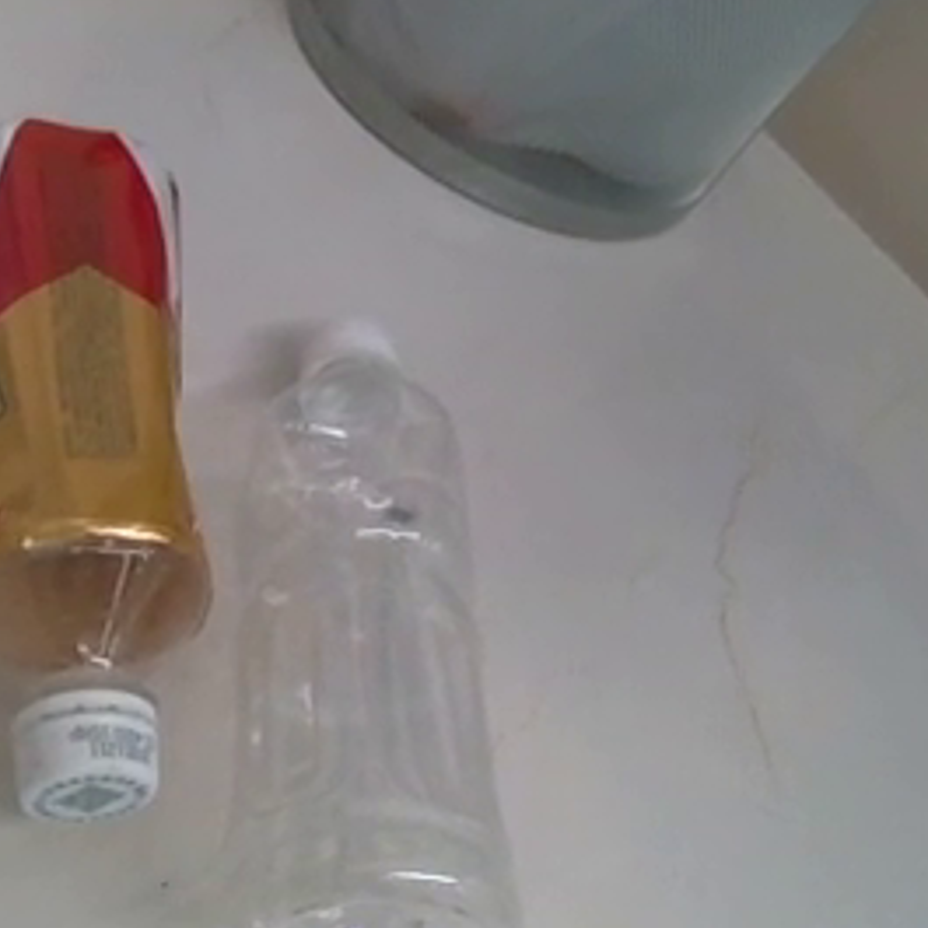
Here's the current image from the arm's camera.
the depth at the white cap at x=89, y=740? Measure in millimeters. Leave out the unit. 283
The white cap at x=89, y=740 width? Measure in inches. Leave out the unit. 1.2
